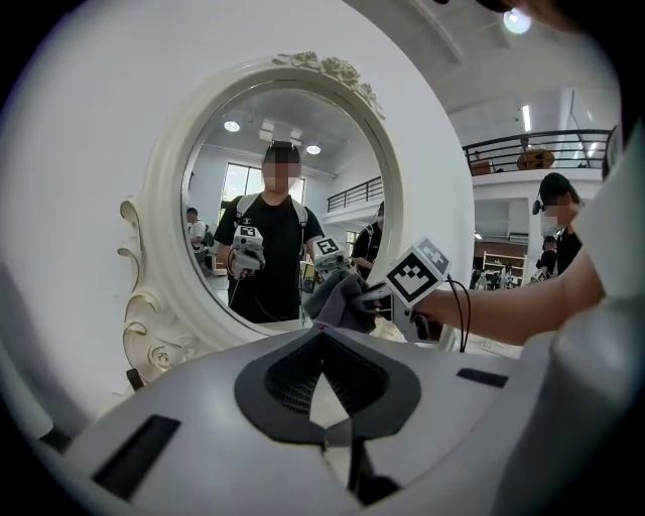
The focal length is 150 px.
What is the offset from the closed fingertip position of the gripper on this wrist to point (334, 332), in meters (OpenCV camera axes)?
(0.001, -0.001, -0.012)

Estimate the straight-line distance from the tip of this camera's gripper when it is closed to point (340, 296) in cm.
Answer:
18.9

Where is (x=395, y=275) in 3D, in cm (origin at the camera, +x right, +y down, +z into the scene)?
(10.5, 2.8, 20.1)

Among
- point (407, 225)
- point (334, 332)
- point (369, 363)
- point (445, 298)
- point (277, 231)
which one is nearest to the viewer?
point (369, 363)

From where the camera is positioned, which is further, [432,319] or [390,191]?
[390,191]

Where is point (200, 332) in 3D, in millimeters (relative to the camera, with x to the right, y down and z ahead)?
(-170, 107, 168)

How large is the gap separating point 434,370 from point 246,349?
0.10 meters

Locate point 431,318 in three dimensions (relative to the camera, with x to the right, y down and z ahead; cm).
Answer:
(18.3, 10.4, 20.8)

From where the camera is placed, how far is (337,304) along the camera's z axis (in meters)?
0.29

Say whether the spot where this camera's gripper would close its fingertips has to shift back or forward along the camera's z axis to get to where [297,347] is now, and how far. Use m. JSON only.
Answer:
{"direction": "back", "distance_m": 0.032}

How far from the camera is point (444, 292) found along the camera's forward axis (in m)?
0.20

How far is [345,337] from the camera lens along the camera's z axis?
0.09 meters

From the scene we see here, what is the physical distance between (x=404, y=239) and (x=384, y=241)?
0.174 feet

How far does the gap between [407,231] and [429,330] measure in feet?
0.83

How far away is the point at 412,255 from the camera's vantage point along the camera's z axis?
0.18 meters

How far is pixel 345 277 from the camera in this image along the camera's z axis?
0.31m

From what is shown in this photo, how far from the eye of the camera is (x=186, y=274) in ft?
0.53

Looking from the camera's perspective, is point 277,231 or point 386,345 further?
point 277,231

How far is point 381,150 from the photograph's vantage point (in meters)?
0.35

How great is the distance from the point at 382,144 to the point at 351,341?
458 mm

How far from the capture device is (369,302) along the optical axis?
0.25 meters

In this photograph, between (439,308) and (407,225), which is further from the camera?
(407,225)

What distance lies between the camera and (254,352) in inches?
2.78

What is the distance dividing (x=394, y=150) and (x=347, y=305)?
404 mm

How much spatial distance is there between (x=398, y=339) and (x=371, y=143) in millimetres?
559

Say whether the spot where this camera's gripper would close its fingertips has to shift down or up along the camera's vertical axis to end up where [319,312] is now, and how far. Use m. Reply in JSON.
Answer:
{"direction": "down", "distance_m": 0.059}

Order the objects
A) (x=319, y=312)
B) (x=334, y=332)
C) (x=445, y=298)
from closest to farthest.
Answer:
(x=334, y=332) < (x=445, y=298) < (x=319, y=312)
